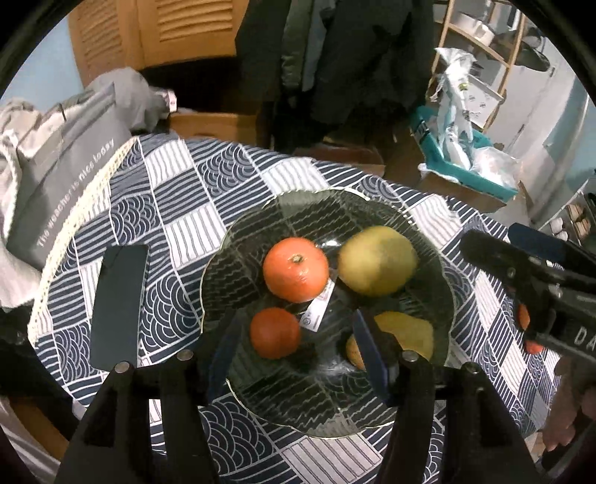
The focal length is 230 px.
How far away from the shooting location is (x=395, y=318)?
0.180m

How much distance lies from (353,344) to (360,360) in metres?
0.016

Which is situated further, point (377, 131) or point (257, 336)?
point (377, 131)

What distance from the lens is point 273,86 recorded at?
1.407 feet

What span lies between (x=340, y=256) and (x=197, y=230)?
6.70 inches

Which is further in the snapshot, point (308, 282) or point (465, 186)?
point (465, 186)

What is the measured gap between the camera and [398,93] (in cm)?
43.3

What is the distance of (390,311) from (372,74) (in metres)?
0.556

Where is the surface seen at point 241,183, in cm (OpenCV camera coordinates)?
(-7.2, -8.8, 28.6)

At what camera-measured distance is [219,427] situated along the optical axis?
15.8cm

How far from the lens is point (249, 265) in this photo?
0.252 metres

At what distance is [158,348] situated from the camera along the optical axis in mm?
191

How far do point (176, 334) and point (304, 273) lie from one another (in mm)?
147

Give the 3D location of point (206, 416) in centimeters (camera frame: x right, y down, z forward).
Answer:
(-8.5, 15.7, 16.2)

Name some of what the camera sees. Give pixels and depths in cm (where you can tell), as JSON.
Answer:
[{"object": "large orange fruit", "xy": [296, 269], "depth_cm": 19.9}, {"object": "paper tag", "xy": [317, 309], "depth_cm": 23.4}, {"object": "clear glass bowl", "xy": [242, 238]}, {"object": "grey bag", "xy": [67, 186]}, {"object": "dark phone", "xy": [117, 305], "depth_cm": 19.7}, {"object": "smaller orange fruit", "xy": [275, 332], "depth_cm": 17.9}]

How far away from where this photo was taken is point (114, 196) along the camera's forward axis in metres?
0.255

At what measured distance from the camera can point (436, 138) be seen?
47.8cm

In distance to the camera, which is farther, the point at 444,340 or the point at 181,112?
the point at 181,112
